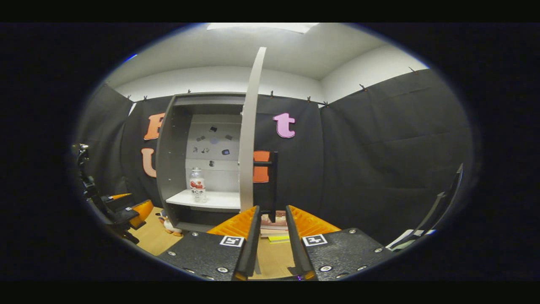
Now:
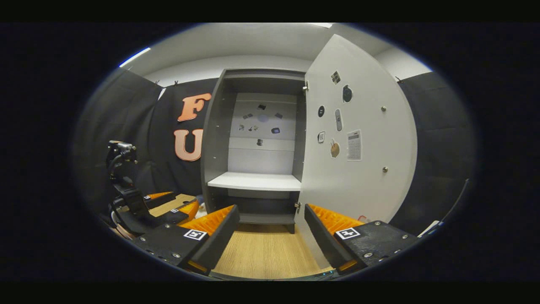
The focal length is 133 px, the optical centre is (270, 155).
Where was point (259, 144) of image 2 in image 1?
[211, 165]
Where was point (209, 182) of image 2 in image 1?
[167, 199]
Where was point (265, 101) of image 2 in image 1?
[217, 123]
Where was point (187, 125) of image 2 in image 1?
[152, 144]
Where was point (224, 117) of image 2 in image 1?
[179, 139]
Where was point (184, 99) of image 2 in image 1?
[150, 117]
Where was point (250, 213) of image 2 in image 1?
[207, 227]
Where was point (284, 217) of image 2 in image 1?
hidden
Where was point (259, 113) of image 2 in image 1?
[210, 135]
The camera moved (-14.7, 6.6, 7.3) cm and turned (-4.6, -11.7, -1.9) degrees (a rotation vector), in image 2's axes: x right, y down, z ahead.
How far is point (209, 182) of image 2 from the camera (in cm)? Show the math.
Same point in image 1: (167, 199)
Lens distortion: too large to triangulate
Depth ≈ 49.9 cm
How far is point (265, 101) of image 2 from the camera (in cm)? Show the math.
Same point in image 1: (217, 123)
Lens distortion: too large to triangulate
Depth ≈ 79.5 cm
